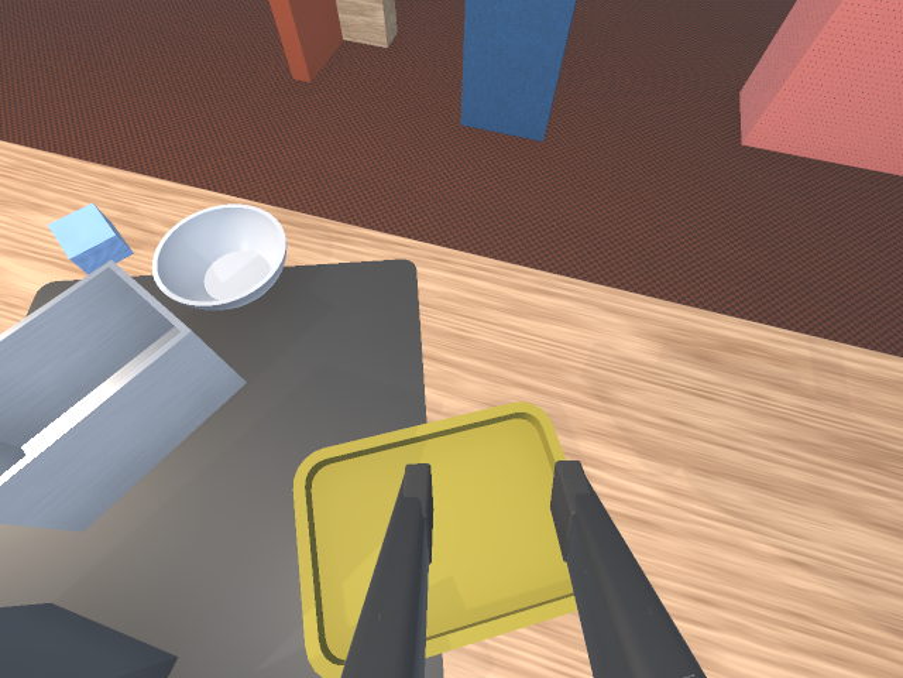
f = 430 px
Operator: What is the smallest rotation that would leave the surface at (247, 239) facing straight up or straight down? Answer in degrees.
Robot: 48
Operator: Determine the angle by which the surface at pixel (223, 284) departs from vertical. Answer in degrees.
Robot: 90
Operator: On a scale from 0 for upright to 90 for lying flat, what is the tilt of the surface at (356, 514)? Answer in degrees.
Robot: 90
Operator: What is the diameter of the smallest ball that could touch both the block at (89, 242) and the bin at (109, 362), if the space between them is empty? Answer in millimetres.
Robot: 78
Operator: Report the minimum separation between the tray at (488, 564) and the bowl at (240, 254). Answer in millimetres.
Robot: 108
